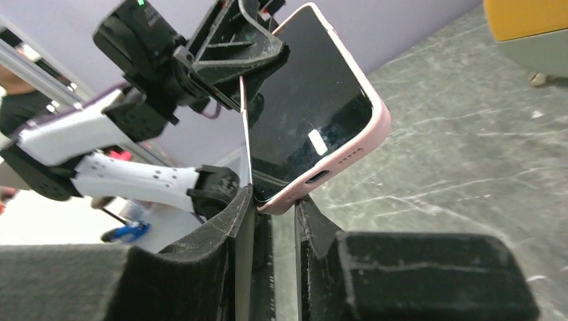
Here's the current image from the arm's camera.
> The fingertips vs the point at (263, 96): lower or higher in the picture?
lower
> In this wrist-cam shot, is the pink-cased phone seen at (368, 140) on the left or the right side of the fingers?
right
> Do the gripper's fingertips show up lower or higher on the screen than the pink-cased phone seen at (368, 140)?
lower
